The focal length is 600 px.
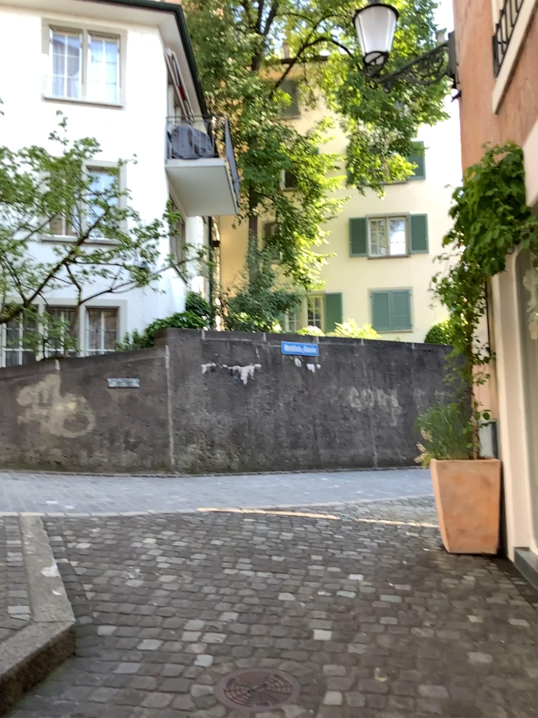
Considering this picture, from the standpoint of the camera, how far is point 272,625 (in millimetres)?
2633

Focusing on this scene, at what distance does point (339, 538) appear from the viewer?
411 centimetres

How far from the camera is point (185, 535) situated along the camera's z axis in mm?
4016

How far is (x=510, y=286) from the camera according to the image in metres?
3.75

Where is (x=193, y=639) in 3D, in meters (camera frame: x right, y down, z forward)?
(-0.32, 1.19, 2.50)

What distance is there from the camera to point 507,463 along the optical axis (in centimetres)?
384

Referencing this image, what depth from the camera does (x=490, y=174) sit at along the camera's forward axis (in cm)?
324

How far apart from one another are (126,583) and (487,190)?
2862 millimetres

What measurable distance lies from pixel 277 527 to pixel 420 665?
217 centimetres

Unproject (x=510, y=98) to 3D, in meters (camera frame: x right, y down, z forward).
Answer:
(1.31, -1.41, 3.25)

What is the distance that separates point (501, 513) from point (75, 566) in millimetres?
2740

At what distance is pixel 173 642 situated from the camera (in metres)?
2.48

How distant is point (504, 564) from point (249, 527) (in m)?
1.72

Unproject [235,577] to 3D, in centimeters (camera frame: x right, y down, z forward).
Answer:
(-19, 120, 323)

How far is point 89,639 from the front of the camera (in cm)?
252

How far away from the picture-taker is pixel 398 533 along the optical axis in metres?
4.39

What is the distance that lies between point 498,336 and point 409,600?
1.85m
